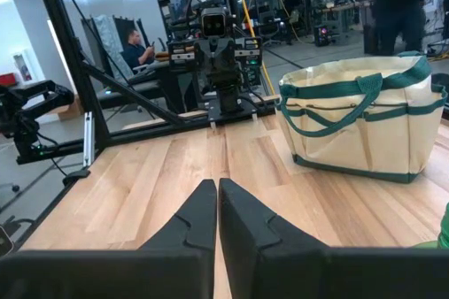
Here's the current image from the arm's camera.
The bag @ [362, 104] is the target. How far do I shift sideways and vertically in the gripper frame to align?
19.6 cm right / 2.3 cm down
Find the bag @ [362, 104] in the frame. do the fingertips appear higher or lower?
lower
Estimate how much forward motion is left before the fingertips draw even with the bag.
roughly 24.0 cm
